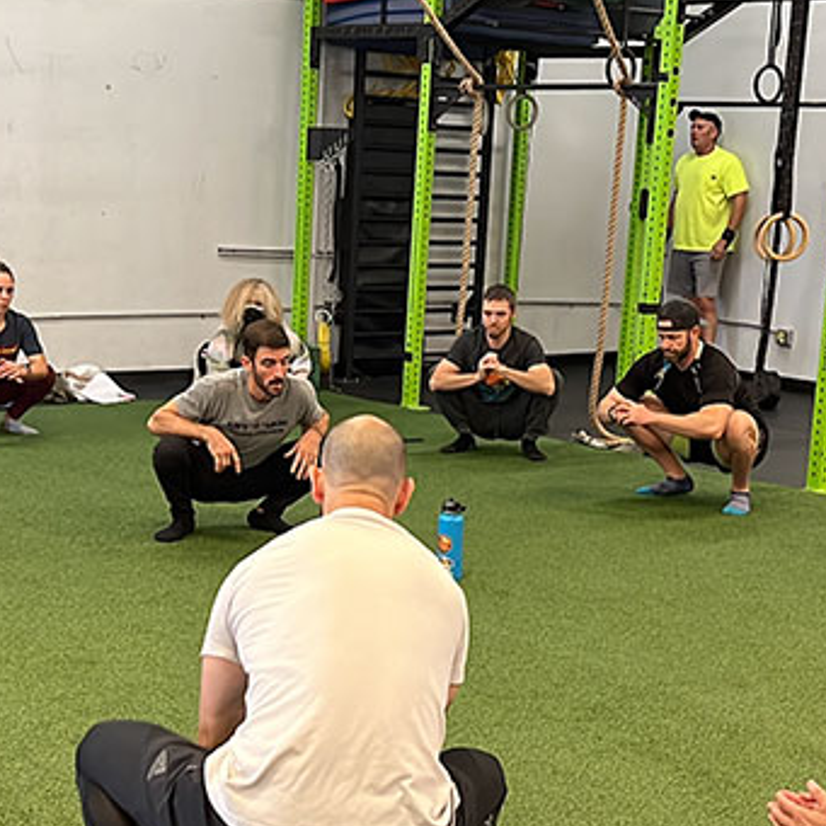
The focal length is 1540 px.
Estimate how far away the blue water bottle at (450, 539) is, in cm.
544.1
